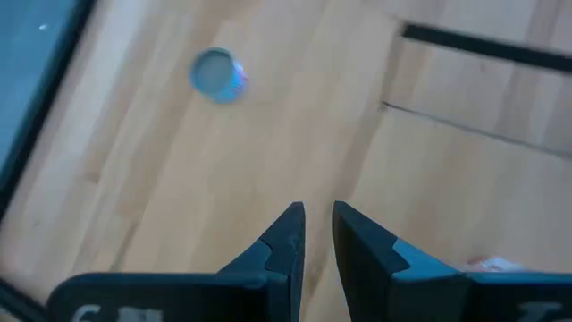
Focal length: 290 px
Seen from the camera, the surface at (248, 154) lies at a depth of 38.0cm.
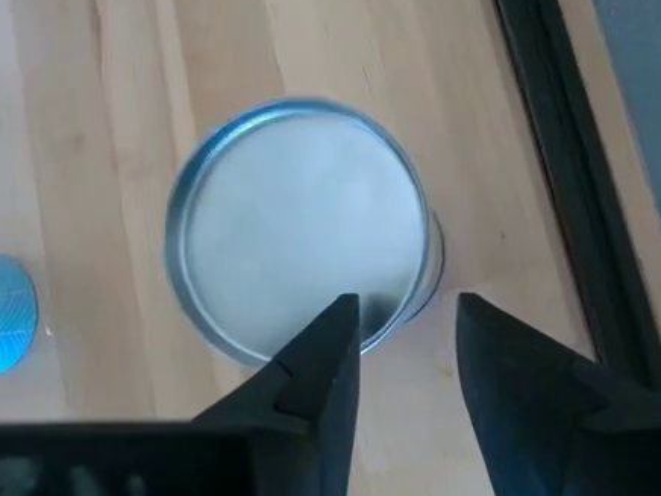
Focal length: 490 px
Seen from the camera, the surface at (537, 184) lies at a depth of 19.5cm.
